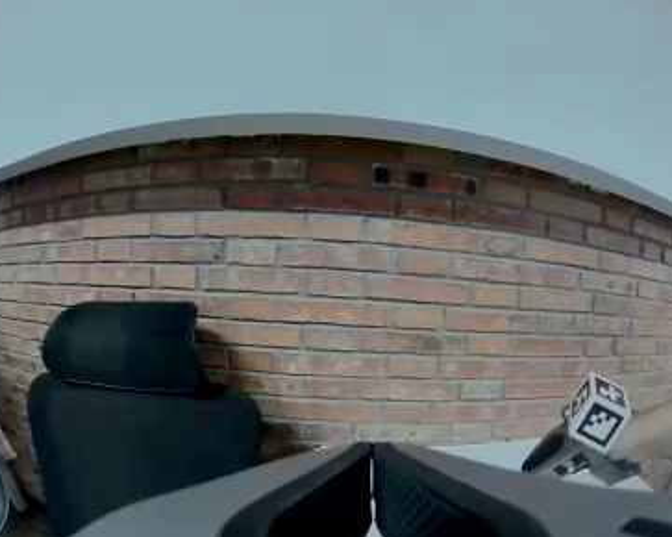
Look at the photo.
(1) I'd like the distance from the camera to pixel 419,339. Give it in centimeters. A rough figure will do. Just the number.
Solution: 58
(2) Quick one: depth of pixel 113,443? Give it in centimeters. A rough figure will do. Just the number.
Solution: 38
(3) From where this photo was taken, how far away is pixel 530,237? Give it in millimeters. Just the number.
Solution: 561
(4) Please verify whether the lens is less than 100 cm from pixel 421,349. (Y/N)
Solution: Y
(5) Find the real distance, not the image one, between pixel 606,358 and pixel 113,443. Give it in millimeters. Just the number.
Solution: 1199
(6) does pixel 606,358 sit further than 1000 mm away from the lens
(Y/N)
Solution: N
